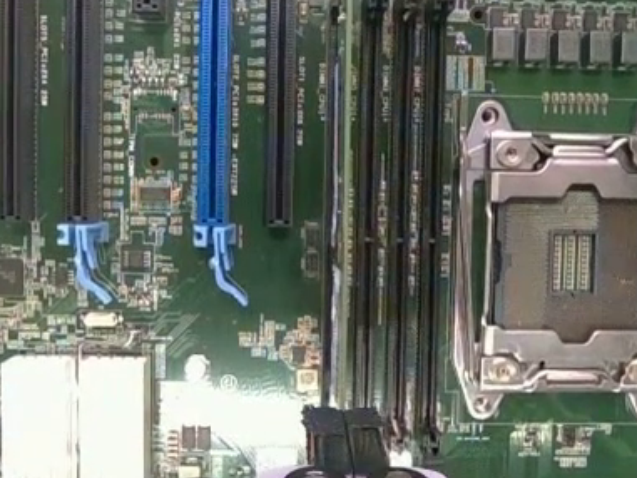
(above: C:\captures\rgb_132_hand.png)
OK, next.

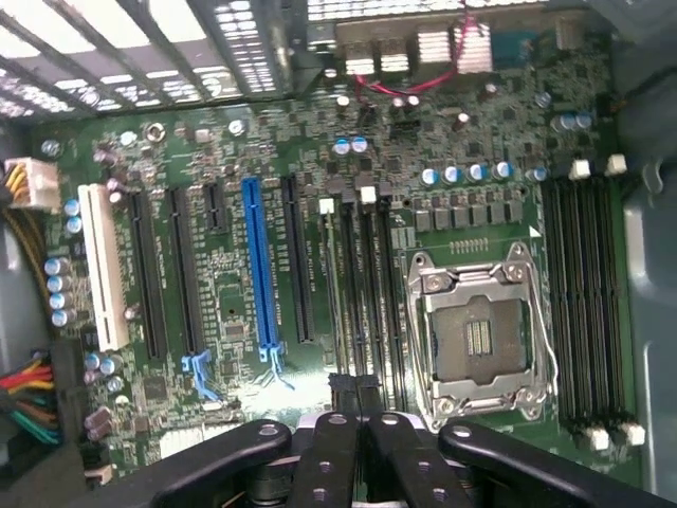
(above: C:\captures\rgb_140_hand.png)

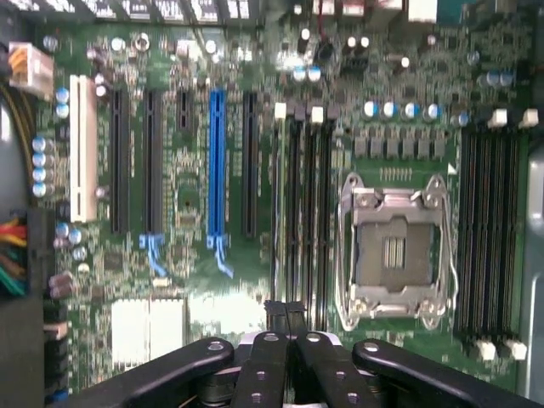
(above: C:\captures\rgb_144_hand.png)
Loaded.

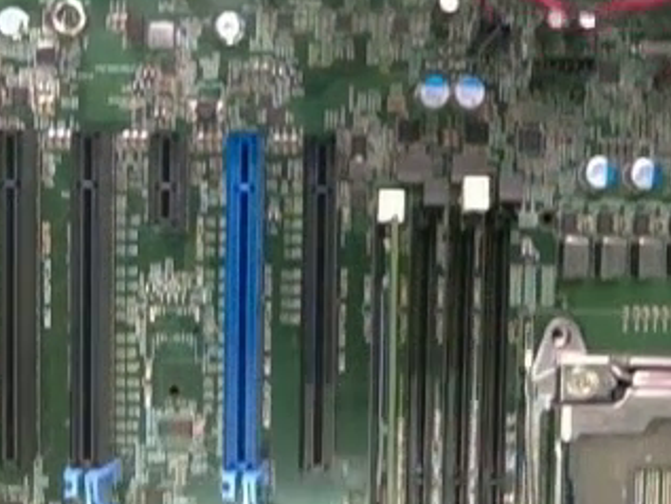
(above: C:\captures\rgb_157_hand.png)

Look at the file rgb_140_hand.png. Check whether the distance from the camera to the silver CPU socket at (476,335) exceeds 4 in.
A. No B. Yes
B
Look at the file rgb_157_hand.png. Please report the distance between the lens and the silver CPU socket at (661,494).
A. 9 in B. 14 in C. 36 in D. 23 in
A
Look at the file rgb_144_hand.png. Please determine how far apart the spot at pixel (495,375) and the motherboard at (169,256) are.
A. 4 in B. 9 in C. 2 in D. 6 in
B
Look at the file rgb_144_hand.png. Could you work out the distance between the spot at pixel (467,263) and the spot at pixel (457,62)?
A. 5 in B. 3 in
A
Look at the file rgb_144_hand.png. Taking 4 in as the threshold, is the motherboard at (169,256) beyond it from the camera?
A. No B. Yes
B
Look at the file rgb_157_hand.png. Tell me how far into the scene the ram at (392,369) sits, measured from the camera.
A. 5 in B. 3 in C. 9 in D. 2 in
C
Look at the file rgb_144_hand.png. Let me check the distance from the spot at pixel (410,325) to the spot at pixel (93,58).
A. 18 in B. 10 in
B
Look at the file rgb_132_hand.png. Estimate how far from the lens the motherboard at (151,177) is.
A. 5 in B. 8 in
B
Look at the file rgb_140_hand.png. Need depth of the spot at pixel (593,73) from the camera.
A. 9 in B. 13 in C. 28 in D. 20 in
A
